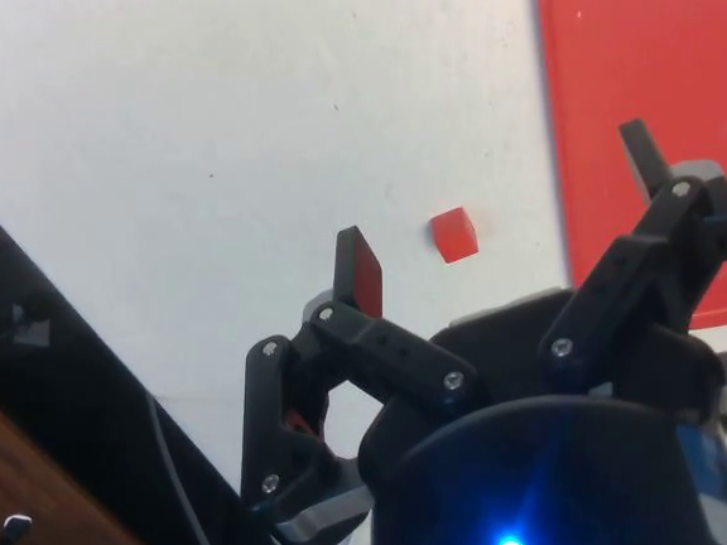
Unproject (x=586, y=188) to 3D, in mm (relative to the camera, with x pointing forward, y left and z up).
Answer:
(620, -180, 68)

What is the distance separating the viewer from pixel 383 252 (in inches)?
26.02

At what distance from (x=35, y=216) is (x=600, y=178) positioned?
451 mm

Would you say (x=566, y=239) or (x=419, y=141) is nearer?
(x=419, y=141)

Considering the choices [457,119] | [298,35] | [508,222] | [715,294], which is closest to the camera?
[298,35]

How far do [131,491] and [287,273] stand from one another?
1.67m

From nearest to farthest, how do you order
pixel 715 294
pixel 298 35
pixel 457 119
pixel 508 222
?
pixel 298 35 → pixel 457 119 → pixel 508 222 → pixel 715 294

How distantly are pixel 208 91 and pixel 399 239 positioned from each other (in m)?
0.20

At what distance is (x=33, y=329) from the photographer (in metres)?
1.87

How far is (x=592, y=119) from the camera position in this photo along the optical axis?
22.72 inches

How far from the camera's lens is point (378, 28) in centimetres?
52.6

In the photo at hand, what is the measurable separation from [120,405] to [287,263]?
1.49m

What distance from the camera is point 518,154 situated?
1.962ft

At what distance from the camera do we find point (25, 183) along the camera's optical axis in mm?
603

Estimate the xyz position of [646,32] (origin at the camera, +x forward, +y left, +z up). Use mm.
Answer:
(532, -195, 165)

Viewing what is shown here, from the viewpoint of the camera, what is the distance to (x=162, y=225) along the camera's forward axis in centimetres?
63.4

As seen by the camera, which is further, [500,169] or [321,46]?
[500,169]

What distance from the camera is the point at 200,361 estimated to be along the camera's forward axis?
0.75 m

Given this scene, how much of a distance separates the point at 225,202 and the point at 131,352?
20.6cm

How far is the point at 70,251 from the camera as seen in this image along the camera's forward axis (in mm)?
649

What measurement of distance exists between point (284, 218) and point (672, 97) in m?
0.31

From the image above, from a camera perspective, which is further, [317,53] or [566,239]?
[566,239]

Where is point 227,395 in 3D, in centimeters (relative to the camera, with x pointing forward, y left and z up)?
(78.5, 13.9, -12.6)
